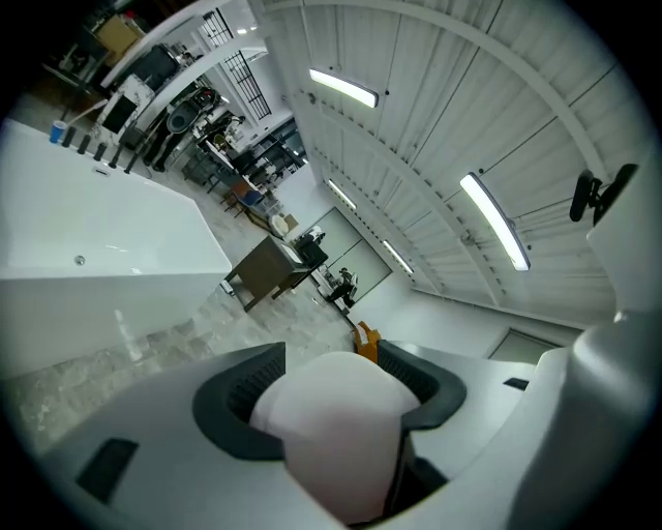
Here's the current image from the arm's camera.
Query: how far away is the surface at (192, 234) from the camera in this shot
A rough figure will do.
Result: 0.7 m
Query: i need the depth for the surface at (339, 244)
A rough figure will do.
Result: 4.7 m
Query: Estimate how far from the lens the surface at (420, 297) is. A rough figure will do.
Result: 4.3 m
